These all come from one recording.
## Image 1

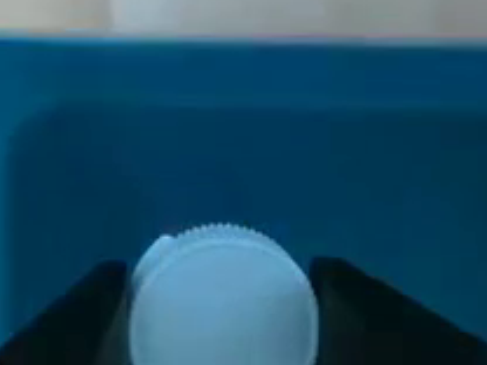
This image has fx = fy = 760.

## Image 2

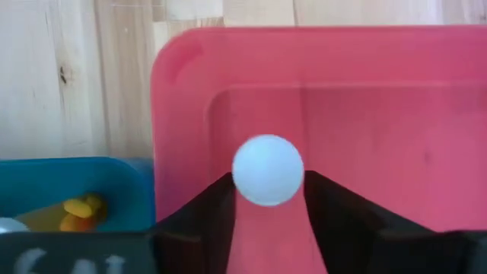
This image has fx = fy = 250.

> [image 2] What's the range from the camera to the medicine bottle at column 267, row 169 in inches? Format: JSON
{"value_in": 3.5}
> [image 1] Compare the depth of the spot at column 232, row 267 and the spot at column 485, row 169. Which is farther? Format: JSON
{"value": "spot at column 485, row 169"}
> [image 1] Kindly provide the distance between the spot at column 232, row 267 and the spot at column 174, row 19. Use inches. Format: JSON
{"value_in": 3.3}
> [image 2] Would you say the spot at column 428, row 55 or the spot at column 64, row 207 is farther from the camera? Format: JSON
{"value": "spot at column 428, row 55"}
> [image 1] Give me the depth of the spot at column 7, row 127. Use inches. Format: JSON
{"value_in": 6.6}
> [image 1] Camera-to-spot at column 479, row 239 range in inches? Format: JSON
{"value_in": 6.8}
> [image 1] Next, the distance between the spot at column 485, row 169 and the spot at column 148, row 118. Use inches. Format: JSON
{"value_in": 2.9}
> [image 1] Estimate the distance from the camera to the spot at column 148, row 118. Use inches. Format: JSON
{"value_in": 6.6}
